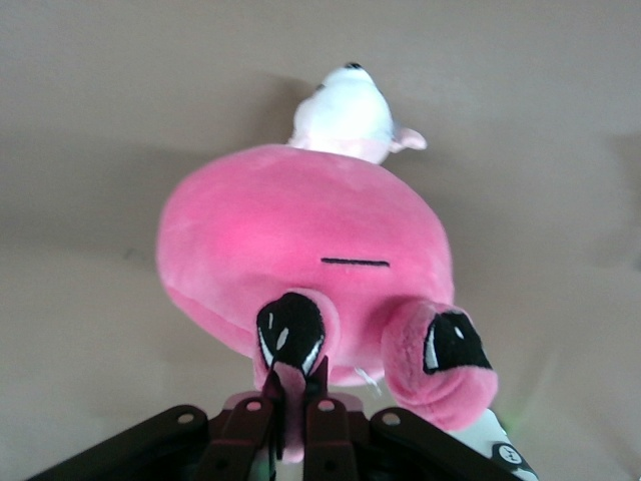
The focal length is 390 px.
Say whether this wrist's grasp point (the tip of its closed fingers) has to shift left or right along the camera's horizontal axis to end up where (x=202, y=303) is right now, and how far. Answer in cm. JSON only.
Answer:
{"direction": "left", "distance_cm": 5.0}

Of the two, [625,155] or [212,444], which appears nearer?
[212,444]

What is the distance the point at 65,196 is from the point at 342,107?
37.2 centimetres

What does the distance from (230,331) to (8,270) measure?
1.593 ft

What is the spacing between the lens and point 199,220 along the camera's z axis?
200 mm

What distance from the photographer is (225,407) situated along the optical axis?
0.128m

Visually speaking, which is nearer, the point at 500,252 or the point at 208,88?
the point at 208,88

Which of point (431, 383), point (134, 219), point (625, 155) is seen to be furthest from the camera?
point (625, 155)

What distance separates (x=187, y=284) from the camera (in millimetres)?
198

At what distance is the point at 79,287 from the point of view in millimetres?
533

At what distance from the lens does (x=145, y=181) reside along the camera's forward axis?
0.507 metres

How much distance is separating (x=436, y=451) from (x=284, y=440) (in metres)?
0.053

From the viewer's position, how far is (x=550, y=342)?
0.786m

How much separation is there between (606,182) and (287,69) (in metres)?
0.591

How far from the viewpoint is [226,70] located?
19.07 inches

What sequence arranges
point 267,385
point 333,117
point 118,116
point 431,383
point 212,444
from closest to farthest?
point 212,444 < point 267,385 < point 431,383 < point 333,117 < point 118,116

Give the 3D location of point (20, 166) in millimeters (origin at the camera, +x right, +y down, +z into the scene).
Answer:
(-369, -95, 468)

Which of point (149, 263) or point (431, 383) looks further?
point (149, 263)

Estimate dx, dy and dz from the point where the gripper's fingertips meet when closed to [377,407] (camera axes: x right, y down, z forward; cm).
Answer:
(11.1, 24.5, 56.7)

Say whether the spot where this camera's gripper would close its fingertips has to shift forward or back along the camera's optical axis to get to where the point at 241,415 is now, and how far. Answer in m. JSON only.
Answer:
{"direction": "back", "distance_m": 0.050}

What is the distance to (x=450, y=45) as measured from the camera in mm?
538

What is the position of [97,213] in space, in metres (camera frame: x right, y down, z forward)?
(-0.297, -0.041, 0.507)

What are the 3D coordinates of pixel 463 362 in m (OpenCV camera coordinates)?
(0.056, 0.047, 0.156)

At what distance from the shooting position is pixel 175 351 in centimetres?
59.9

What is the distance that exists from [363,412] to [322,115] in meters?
0.315

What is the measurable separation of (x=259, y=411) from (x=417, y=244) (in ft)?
0.407

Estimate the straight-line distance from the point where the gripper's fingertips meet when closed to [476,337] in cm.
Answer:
8.0
